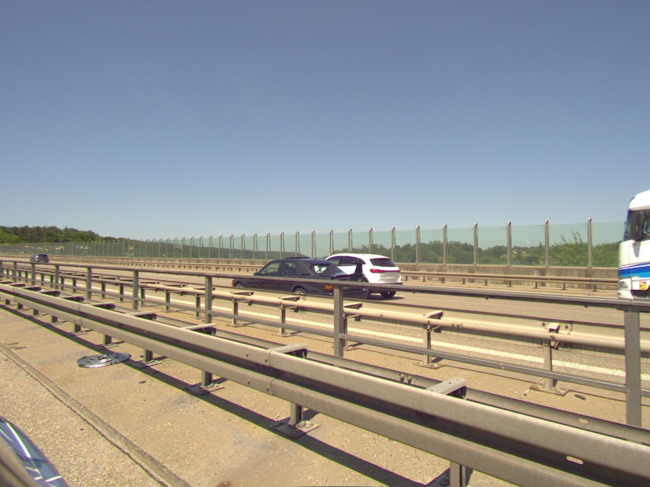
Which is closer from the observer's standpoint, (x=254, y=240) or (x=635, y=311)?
(x=635, y=311)

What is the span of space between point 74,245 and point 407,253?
8186cm

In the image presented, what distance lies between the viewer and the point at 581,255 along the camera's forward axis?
24.0 meters

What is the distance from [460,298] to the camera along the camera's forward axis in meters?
7.68

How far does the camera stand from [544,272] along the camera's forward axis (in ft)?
69.6

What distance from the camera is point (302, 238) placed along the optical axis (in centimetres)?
3454

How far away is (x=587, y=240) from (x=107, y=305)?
21.2 meters

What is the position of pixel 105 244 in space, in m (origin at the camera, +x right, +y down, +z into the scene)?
(-35.40, 0.15, 67.14)

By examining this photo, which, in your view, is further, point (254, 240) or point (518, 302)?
point (254, 240)

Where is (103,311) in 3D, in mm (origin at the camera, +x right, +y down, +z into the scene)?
(-4842, 1462, 9114)

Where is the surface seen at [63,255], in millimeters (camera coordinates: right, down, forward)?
(-51196, 2173, 81990)

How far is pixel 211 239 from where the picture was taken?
44859 mm

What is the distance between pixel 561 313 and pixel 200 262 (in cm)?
4049

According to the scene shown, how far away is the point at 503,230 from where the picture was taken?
22960 mm

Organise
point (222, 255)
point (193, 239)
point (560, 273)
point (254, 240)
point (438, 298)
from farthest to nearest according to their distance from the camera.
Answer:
point (193, 239), point (222, 255), point (254, 240), point (560, 273), point (438, 298)

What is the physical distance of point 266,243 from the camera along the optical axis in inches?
1482

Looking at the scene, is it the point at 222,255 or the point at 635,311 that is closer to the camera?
the point at 635,311

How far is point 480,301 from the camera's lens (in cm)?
713

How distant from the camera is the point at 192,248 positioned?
47.6m

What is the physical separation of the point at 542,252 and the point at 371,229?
1147 cm

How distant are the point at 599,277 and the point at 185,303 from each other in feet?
59.4

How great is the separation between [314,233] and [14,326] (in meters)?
26.9

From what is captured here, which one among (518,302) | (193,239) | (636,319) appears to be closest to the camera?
(518,302)
